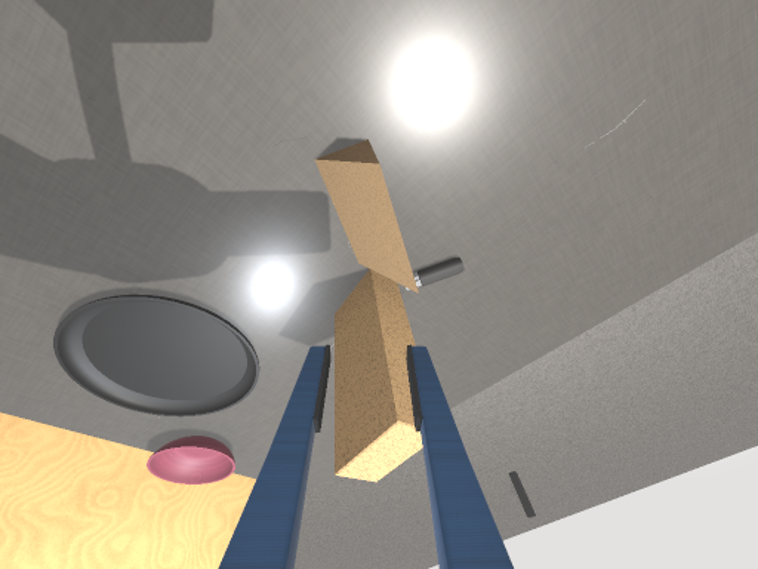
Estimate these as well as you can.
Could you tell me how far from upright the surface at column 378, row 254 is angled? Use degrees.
roughly 32°
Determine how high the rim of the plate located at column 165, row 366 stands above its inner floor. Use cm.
roughly 1cm
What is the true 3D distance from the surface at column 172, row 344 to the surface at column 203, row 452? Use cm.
roughly 21cm
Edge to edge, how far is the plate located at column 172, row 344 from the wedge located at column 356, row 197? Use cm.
roughly 13cm
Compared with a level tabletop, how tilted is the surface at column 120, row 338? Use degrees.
roughly 0°
